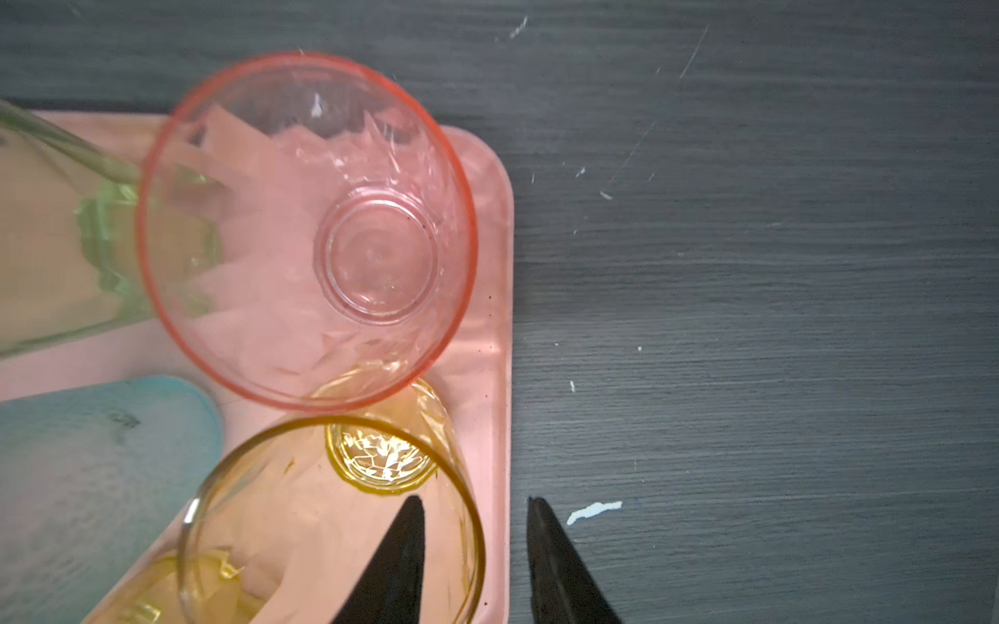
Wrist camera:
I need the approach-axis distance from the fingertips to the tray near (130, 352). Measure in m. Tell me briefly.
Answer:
0.09 m.
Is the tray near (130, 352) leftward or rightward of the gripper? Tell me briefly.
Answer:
Hmm, left.
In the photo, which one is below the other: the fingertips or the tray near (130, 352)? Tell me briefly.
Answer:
The fingertips appear below the tray near (130, 352) in the photo.
